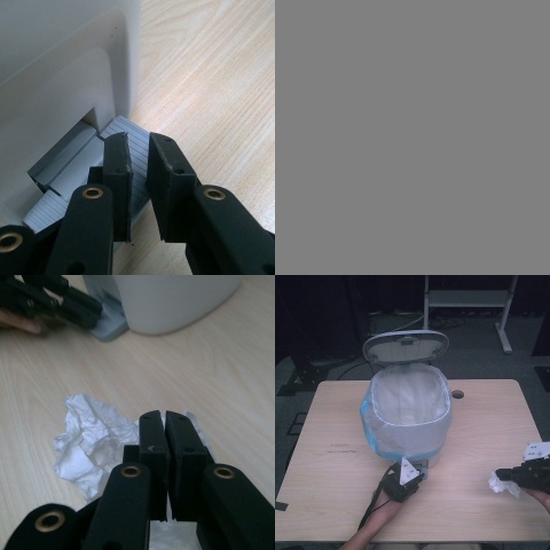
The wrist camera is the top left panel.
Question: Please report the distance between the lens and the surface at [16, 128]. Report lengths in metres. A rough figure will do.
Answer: 0.06m

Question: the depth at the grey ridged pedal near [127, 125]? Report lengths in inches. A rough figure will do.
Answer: 4in

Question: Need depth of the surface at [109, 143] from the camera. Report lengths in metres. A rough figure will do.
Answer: 0.09m

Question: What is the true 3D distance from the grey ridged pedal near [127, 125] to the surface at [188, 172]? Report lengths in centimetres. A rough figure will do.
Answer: 5cm

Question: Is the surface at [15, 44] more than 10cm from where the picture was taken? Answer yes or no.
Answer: no

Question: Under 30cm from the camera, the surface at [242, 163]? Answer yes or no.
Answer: yes

